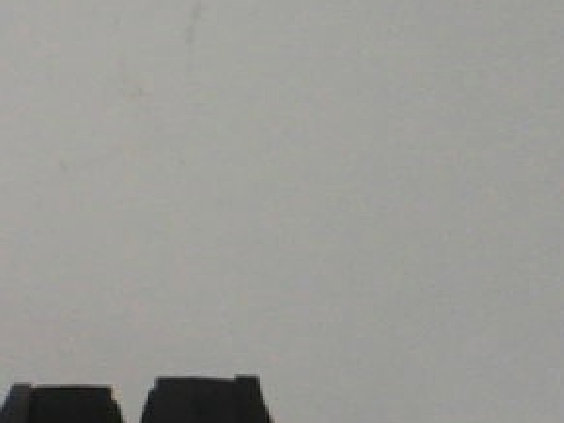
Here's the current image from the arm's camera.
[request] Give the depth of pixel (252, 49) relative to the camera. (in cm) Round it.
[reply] 73 cm
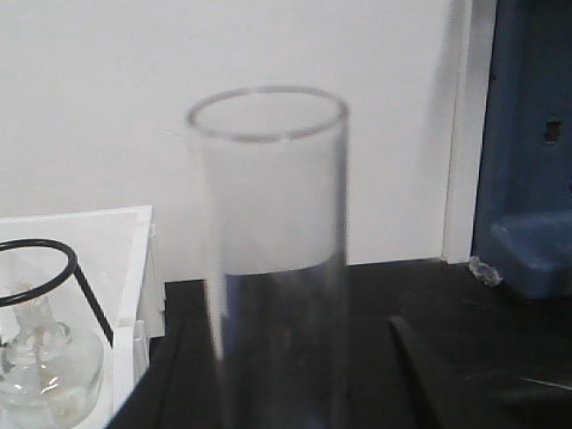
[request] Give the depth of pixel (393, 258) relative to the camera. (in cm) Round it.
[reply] 63 cm
